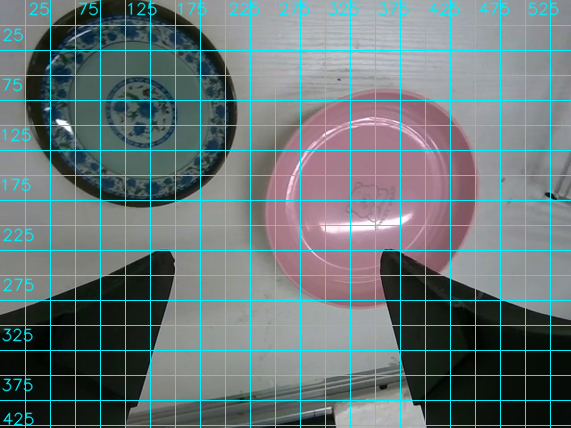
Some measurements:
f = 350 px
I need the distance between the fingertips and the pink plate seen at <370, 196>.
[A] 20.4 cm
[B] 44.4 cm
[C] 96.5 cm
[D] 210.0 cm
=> A
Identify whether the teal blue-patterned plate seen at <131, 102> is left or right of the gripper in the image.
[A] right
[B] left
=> B
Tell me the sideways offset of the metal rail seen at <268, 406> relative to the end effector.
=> 1.5 cm left
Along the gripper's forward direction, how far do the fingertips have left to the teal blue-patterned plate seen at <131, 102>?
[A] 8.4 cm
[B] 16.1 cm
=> B
